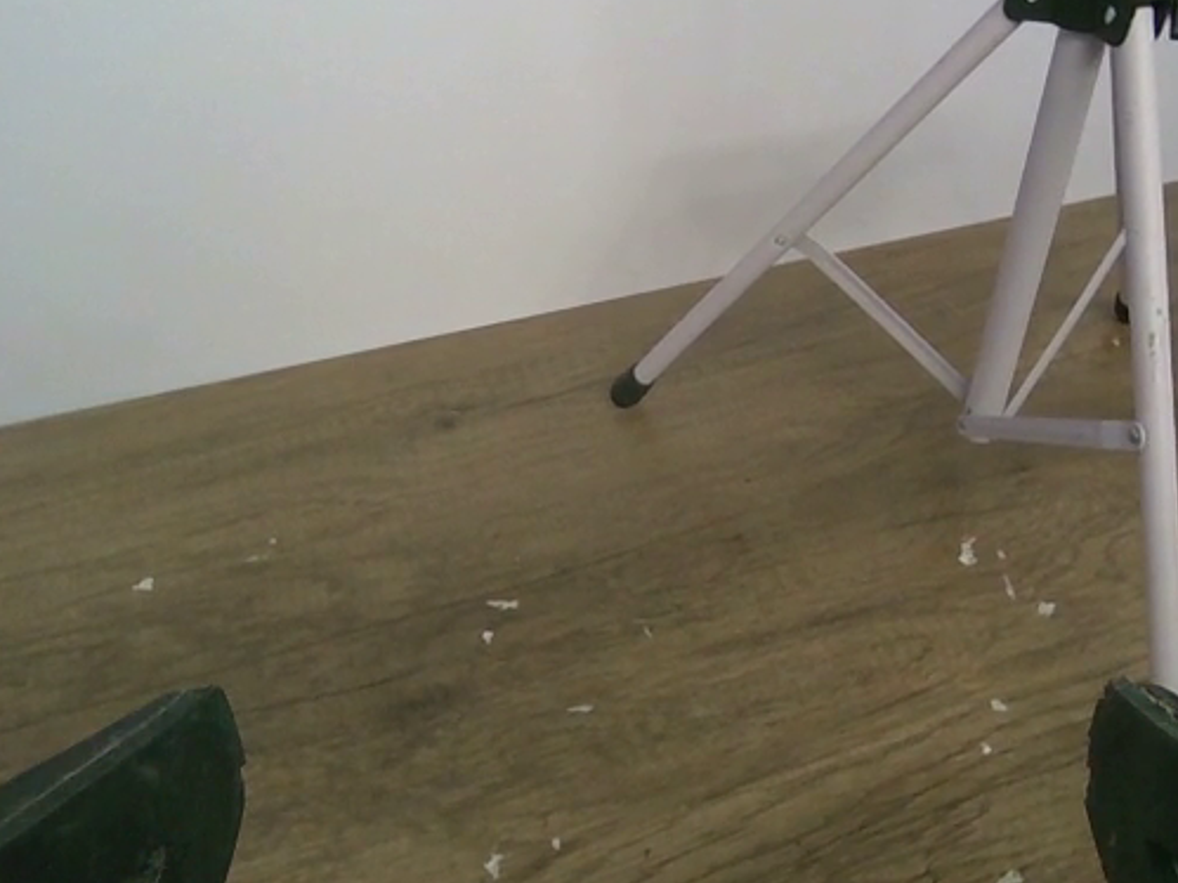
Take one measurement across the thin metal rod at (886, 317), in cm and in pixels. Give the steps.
True size ≈ 11.9 cm
Endpoints: (802, 238), (964, 390)
Apparent size = sqrt((964 - 802)^2 + (390 - 238)^2) = 222 px
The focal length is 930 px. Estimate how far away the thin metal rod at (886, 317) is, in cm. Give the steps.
Depth = focal length * true size / apparent size = 930 * 11.9 / 222 = 49.9 cm
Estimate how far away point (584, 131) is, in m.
0.573
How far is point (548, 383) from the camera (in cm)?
58.3
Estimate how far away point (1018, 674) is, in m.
0.415
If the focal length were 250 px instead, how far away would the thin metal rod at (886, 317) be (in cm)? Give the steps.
Depth = focal length * true size / apparent size = 250 * 11.9 / 222 = 13.4 cm
